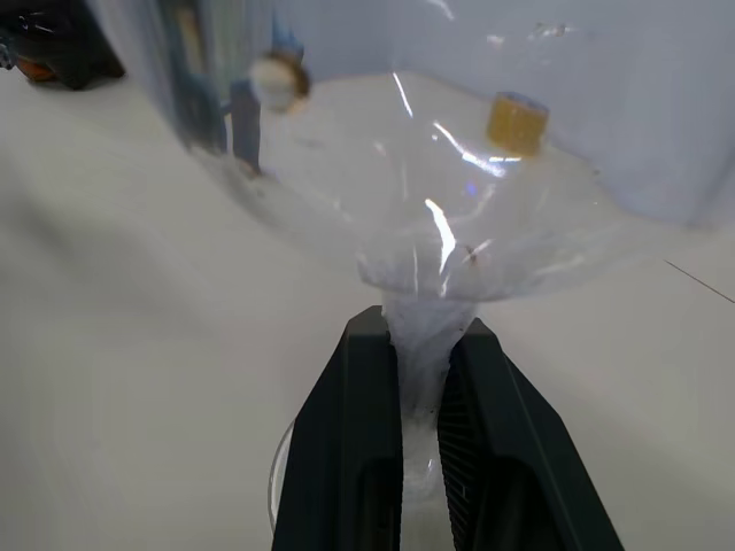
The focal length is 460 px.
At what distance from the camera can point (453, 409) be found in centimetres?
7.1

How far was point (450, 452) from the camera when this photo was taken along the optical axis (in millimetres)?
72

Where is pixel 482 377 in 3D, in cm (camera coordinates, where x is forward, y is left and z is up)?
(6.8, -1.8, -1.5)

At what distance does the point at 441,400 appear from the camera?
7.7 centimetres

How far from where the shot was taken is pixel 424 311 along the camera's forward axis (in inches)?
2.91

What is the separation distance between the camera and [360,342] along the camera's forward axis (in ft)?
0.238

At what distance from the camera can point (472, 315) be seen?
80mm

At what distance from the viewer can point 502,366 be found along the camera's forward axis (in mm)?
70

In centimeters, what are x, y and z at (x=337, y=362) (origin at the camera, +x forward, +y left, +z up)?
(7.1, 0.4, -1.4)

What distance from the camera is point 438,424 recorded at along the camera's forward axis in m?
0.079

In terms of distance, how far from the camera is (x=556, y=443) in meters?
0.064
